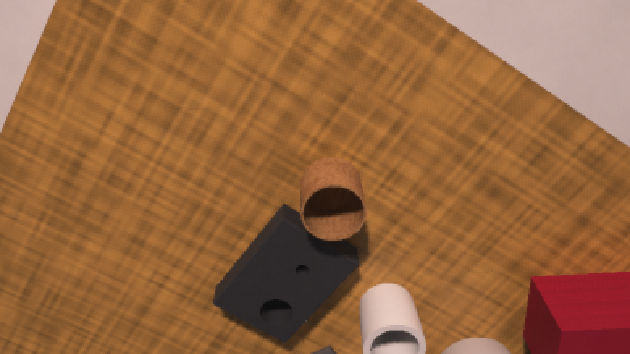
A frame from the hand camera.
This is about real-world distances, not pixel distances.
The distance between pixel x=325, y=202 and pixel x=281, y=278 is 0.053 m.
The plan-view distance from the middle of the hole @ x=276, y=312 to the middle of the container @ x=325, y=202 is 0.088 m.
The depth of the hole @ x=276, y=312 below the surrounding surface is 0.016 m.
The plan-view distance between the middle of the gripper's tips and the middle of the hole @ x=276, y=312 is 0.155 m.
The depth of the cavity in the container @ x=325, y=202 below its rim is 0.031 m.
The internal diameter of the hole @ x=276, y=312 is 0.021 m.
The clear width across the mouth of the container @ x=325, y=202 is 0.033 m.
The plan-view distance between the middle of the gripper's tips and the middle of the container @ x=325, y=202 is 0.073 m.
